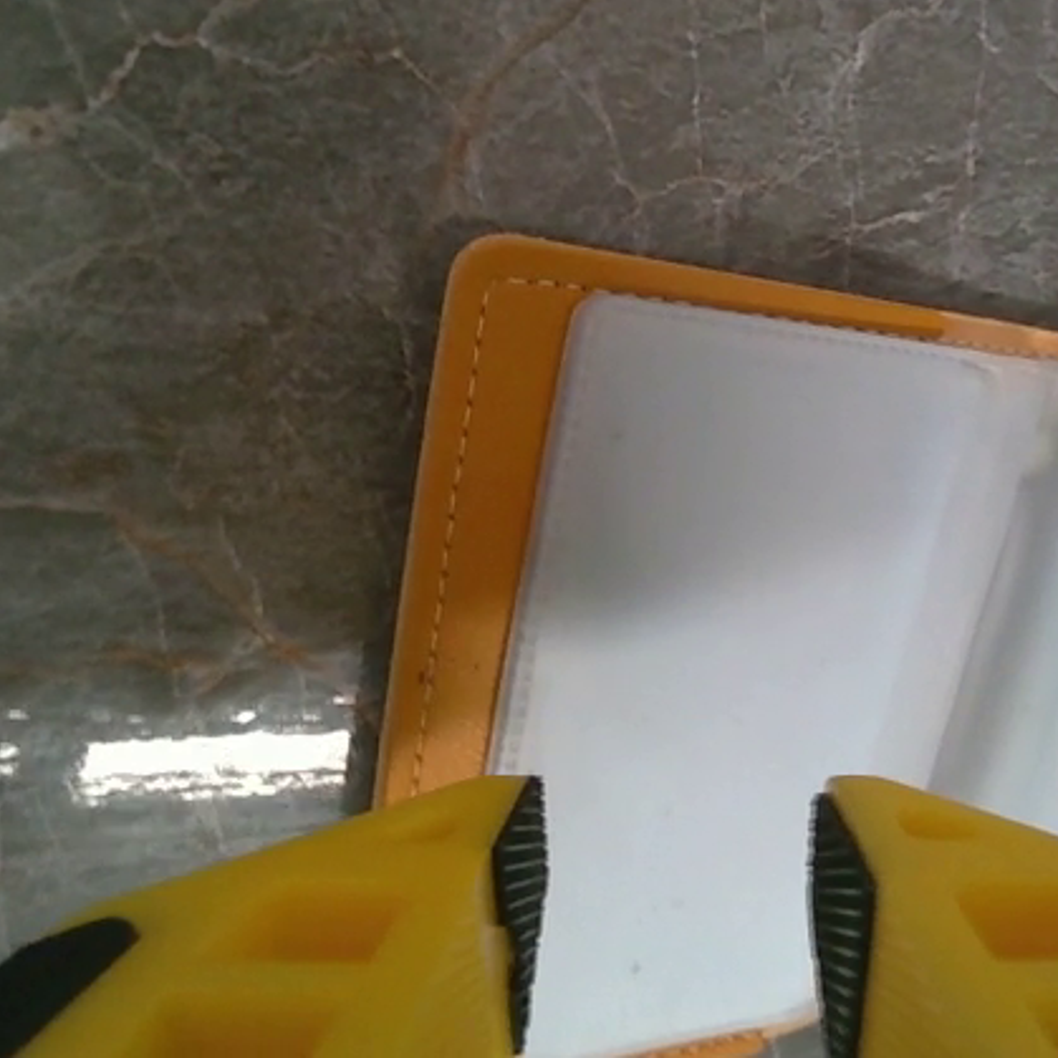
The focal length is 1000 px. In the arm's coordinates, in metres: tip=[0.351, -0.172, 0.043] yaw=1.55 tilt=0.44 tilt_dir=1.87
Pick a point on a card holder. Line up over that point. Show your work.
Card holder: pixel (753, 579)
Going straight down, the gripper lands at: (602, 710)
Offset right in the image ≈ 0.019 m
Offset up in the image ≈ 0.012 m
Image right, in the arm's axes = (cos(yaw), sin(yaw)) = (cos(1.55), sin(1.55)) = (0.021, 1.000)
Image up, in the arm's axes = (-sin(yaw), cos(yaw)) = (-1.000, 0.021)
Move = offset right * image right + offset up * image up = 0.019 * (0.021, 1.000) + 0.012 * (-1.000, 0.021) = (-0.012, 0.019) m
Goal = tip + move = (0.351, -0.172) + (-0.012, 0.019) = (0.339, -0.153) m
Distance to move = sqrt((-0.012)^2 + 0.019^2) = 0.022 m
Lined up to begin with (within 0.02 m)? 0.022 >= 0.02, so no
